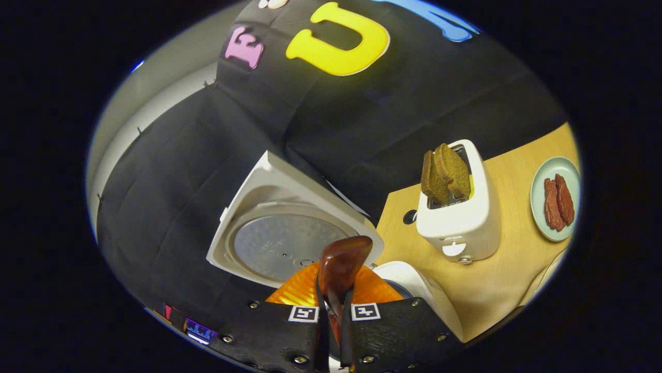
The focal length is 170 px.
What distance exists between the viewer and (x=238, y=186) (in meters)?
0.692

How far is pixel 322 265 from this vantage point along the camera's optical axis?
8.2 cm

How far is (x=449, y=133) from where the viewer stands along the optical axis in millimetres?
357

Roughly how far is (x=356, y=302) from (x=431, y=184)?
24.8 centimetres

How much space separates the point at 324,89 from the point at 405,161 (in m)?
0.355

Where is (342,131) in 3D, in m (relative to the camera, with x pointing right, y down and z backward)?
(0.035, -0.212, -0.507)

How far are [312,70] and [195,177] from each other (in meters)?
0.763

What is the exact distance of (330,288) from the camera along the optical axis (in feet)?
0.276

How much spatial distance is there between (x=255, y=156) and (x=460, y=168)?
630 millimetres

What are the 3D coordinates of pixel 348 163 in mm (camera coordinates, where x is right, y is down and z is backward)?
(60, -106, -582)

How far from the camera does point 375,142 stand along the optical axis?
18.97 inches

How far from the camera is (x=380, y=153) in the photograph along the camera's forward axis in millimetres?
500

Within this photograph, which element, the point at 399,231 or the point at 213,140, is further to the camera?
the point at 213,140

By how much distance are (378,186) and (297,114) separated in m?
0.410

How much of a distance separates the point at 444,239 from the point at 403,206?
1.070 feet

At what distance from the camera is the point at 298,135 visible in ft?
1.894

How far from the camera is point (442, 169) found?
0.219 metres

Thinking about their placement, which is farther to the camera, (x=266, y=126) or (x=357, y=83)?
(x=266, y=126)

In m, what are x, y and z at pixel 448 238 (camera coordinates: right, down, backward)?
(0.172, 0.082, -0.191)

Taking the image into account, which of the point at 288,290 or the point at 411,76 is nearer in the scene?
the point at 288,290

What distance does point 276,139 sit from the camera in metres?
0.565

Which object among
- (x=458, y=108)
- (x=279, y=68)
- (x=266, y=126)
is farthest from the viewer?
(x=266, y=126)

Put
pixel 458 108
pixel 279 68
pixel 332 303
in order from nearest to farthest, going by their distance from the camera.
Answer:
1. pixel 332 303
2. pixel 458 108
3. pixel 279 68
